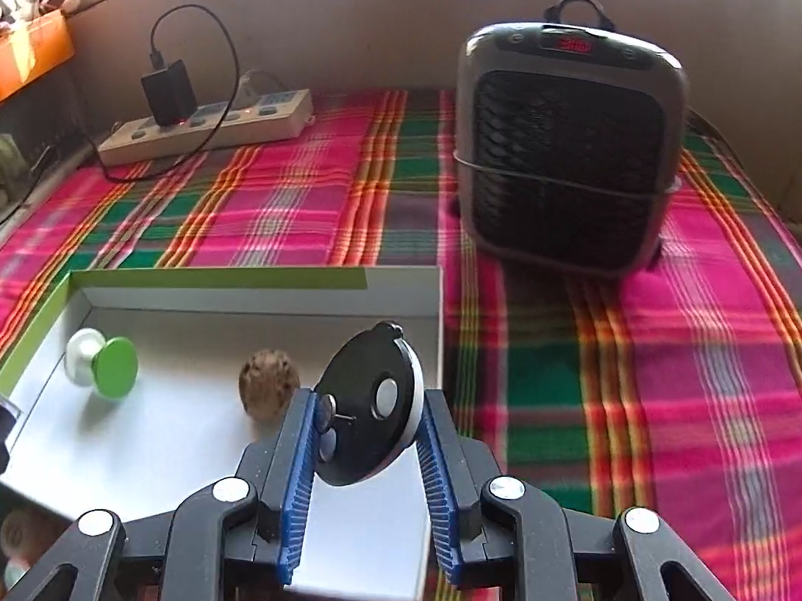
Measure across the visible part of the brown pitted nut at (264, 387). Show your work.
True size ≈ 3.2 cm
Edges: (248, 414), (285, 353)
Size in the image = √((285 - 248)² + (414 - 353)²) = 71 px
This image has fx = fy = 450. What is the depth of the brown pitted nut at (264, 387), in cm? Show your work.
Distance = focal length · true size / size in the image = 450 · 3.2 / 71 = 20.3 cm
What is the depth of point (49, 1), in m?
0.40
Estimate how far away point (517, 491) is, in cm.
7.7
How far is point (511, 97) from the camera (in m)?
0.19
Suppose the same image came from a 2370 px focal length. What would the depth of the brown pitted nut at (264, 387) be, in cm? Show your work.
Distance = focal length · true size / size in the image = 2370 · 3.2 / 71 = 106.8 cm
